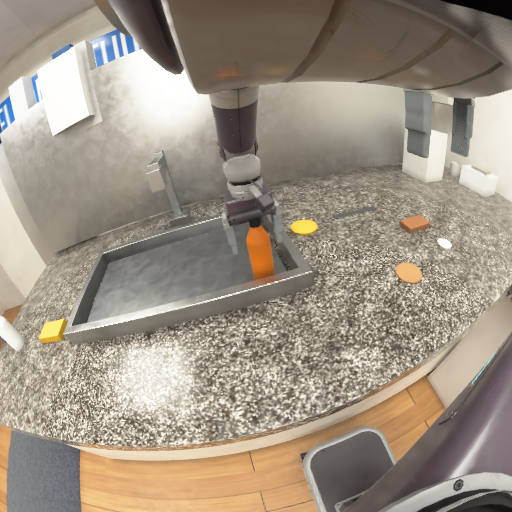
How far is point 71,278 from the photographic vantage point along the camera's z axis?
0.879m

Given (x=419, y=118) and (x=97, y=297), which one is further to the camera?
(x=97, y=297)

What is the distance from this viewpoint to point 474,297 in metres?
0.457

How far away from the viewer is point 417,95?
15.4cm

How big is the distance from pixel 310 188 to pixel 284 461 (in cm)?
149.8

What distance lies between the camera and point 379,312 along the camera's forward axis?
1.697ft

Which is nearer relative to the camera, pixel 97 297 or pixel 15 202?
pixel 97 297

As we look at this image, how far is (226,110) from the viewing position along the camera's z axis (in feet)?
0.821

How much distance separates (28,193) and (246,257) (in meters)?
1.401

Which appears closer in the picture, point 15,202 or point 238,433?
point 238,433

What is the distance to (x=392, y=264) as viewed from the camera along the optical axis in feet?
2.098

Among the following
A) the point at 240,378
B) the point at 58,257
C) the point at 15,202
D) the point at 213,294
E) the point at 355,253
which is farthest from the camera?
the point at 15,202

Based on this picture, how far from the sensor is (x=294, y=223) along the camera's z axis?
2.954ft

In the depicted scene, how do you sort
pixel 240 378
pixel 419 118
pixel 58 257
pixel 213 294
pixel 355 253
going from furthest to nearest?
pixel 58 257 > pixel 355 253 > pixel 213 294 > pixel 240 378 > pixel 419 118

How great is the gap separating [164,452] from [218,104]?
1.208m

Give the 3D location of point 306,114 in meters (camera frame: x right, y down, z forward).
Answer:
(0.274, -0.768, 1.065)

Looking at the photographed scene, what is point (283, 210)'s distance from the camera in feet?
3.351

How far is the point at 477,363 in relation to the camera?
642 mm

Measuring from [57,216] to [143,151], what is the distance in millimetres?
696

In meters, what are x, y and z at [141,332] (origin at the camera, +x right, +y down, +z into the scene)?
(-0.332, 0.222, 0.585)

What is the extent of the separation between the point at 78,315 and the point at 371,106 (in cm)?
179.8

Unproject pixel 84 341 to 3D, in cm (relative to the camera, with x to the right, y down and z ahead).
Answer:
(-55.1, 27.5, 55.9)

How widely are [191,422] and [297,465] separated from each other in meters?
0.958
